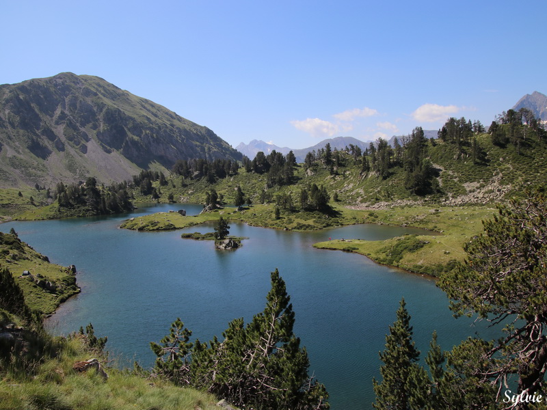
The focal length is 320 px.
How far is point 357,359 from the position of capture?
130 ft

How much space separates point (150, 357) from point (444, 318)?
42981mm

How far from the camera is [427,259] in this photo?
74188mm

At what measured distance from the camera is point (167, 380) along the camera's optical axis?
2055 cm

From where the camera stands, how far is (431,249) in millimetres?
77188

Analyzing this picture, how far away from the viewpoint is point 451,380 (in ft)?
78.1

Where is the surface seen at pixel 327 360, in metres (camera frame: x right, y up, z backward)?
(6.67, -19.33, -39.66)

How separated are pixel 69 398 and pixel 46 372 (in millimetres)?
2464

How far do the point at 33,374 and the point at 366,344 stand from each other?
39.2 metres

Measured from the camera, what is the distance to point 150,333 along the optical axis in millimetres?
47688

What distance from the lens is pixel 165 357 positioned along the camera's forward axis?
113ft

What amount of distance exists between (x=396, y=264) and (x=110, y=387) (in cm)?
7402

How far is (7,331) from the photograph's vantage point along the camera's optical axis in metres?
14.4

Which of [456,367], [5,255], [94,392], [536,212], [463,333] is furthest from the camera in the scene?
[5,255]

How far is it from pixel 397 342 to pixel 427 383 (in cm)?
405

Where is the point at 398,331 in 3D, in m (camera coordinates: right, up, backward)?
(11.62, -11.81, -29.72)

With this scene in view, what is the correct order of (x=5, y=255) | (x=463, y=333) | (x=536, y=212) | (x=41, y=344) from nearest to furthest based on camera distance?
(x=41, y=344) → (x=536, y=212) → (x=463, y=333) → (x=5, y=255)

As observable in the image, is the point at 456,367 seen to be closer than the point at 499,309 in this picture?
No

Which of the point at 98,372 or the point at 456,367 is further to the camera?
the point at 456,367

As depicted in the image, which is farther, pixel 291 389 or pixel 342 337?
pixel 342 337

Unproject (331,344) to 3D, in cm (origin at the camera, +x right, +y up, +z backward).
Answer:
(779, -1886, -4306)

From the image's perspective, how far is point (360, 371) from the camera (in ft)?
123

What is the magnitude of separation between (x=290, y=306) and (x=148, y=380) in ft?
42.3
